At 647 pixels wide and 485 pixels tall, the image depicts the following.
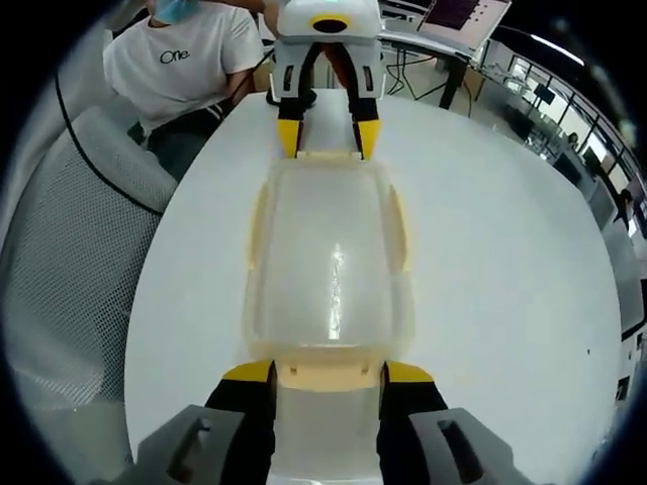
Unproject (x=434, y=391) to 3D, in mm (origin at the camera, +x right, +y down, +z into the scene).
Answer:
(47, 57, 69)

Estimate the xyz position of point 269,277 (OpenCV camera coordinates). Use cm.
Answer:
(-3.9, 1.3, 14.7)

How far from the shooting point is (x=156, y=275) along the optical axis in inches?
5.62

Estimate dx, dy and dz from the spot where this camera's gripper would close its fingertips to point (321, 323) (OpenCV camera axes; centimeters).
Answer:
(-1.3, -1.3, 0.6)

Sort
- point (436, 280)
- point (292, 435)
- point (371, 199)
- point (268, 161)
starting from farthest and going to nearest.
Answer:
point (268, 161)
point (371, 199)
point (436, 280)
point (292, 435)

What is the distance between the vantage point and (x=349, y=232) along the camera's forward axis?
0.543 ft

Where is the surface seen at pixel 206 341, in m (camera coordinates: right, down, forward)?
(-0.081, 0.057, 0.124)

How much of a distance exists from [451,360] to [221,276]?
0.180 meters

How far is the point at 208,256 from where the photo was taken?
152 mm

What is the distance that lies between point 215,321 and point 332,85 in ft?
5.842

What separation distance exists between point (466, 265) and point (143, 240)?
319mm

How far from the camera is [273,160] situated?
0.203m

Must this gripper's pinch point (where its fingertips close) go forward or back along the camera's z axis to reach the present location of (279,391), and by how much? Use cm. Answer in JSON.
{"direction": "back", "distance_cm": 1.9}

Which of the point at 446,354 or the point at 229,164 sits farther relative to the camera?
the point at 229,164

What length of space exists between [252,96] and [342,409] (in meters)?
0.465

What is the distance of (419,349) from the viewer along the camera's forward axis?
0.127 metres

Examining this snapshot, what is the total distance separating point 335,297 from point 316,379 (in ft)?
0.185

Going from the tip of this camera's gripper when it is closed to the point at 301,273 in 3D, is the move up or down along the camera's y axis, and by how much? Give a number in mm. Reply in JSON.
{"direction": "up", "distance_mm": 45}

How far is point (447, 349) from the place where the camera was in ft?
0.414

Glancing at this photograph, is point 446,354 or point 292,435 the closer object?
point 292,435

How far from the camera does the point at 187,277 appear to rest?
144mm

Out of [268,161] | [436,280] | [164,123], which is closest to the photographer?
[436,280]

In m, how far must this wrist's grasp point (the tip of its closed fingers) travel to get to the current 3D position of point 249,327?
0.062

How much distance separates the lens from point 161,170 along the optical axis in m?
0.181

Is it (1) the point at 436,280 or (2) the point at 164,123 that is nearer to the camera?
(1) the point at 436,280

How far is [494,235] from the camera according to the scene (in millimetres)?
173

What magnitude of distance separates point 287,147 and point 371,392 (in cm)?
21.8
